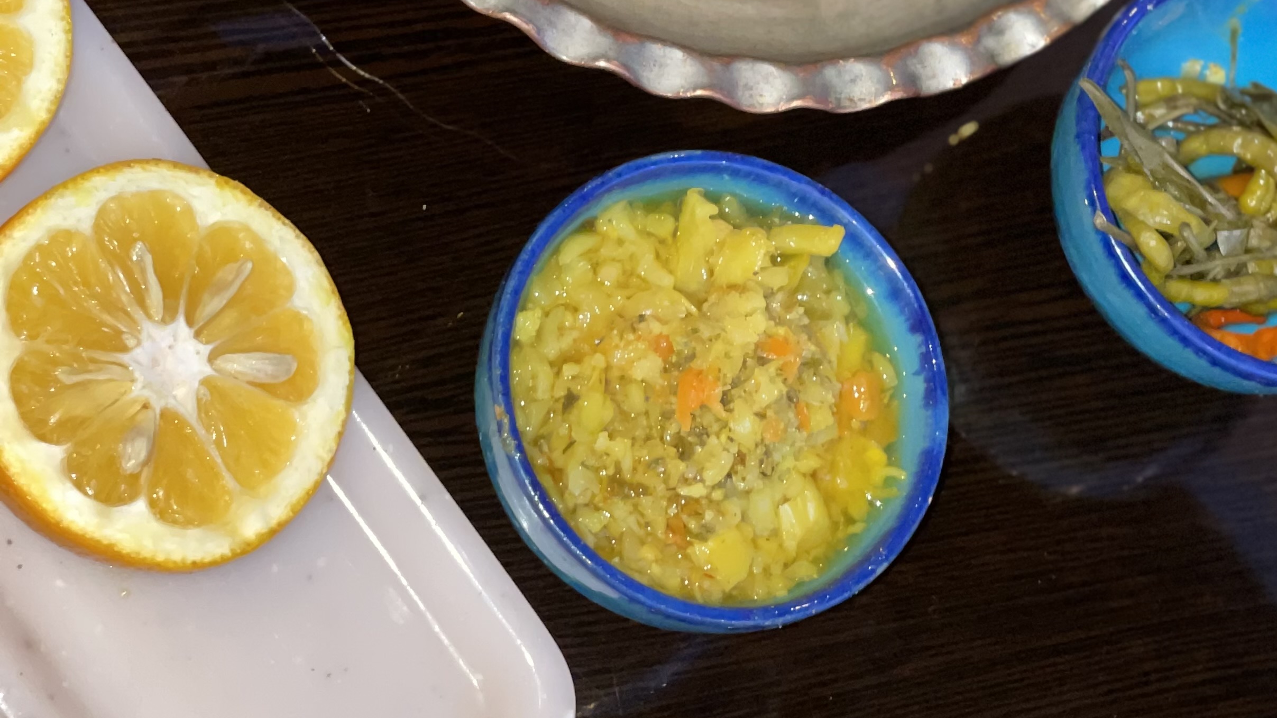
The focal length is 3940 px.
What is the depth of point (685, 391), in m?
0.730
